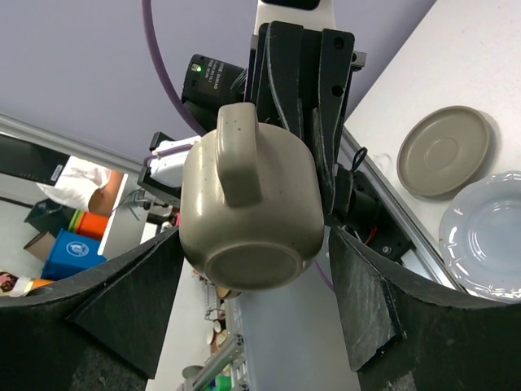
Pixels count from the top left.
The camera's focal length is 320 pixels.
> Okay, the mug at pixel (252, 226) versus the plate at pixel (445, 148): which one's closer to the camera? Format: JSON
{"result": "mug"}
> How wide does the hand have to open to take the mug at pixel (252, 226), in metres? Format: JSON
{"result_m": 0.060}
